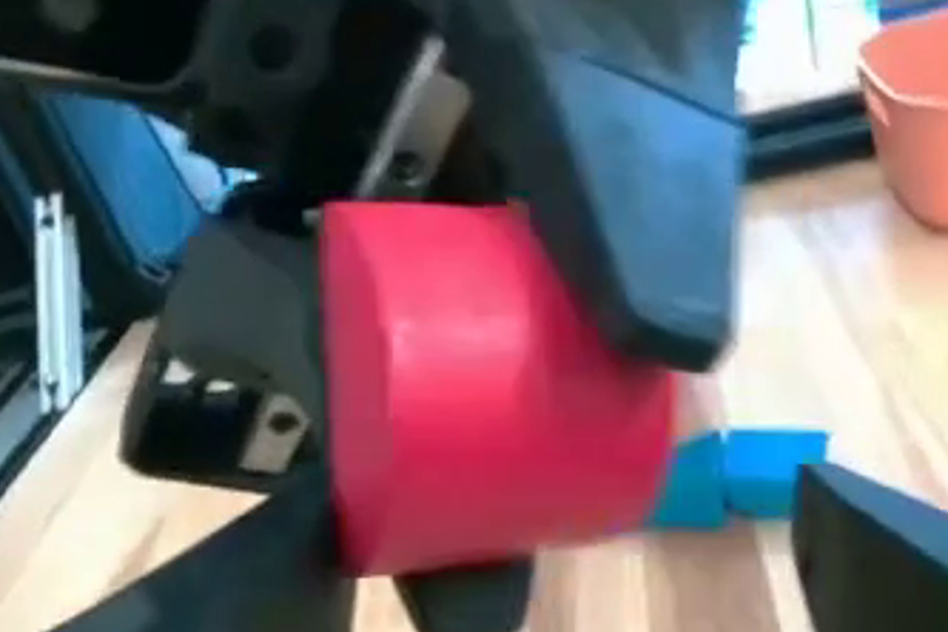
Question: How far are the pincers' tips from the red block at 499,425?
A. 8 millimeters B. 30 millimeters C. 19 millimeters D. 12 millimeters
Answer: B

